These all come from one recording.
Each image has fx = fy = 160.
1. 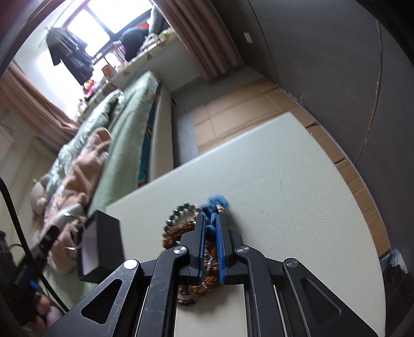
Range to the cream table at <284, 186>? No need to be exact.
0.17 m
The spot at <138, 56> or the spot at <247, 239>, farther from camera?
the spot at <138, 56>
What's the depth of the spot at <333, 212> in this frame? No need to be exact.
0.12 m
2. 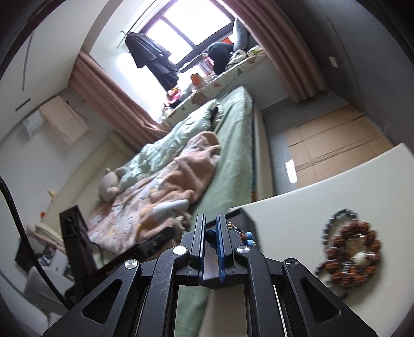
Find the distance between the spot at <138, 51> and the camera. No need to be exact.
1.42 m
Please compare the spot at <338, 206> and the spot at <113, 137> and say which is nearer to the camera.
the spot at <338, 206>
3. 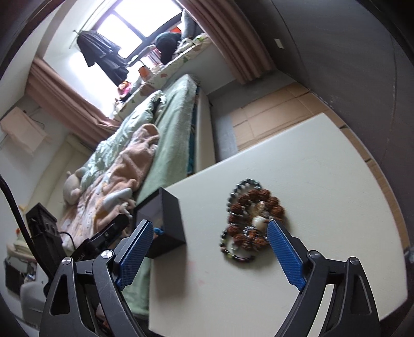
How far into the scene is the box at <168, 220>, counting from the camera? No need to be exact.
0.27 m
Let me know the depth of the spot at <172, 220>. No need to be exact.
0.29 m
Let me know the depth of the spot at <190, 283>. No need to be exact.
0.23 m
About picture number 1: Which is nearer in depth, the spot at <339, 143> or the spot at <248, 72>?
the spot at <339, 143>
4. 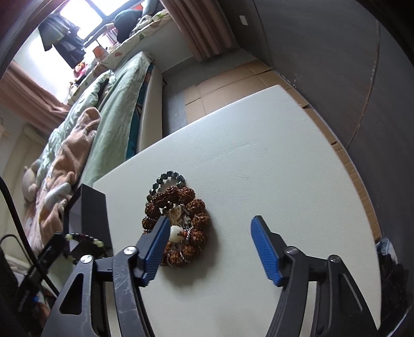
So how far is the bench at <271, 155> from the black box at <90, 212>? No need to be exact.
0.28 m
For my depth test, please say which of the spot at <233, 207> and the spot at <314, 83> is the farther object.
the spot at <314, 83>
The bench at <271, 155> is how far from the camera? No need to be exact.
0.16 m
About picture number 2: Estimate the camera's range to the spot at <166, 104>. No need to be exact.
2.16 m
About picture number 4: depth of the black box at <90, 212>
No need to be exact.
0.21 m
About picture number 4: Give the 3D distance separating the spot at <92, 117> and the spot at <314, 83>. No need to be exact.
0.96 m
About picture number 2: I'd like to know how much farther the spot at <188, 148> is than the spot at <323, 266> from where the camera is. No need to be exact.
0.52 m
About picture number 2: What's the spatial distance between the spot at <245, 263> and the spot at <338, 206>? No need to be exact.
0.22 m
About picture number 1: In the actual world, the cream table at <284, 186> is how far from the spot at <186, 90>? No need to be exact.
1.63 m
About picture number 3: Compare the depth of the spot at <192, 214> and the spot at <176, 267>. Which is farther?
the spot at <192, 214>
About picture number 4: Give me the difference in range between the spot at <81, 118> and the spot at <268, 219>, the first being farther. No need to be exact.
0.33 m
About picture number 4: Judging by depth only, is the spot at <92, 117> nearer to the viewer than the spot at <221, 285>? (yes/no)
no
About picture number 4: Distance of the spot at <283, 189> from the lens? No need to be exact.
0.14 m
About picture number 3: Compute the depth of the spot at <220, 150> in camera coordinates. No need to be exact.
1.10 m
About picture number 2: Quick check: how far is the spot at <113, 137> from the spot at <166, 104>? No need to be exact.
0.96 m
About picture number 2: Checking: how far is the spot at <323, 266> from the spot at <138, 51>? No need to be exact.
2.41 m
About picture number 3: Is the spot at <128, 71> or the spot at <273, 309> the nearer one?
the spot at <273, 309>
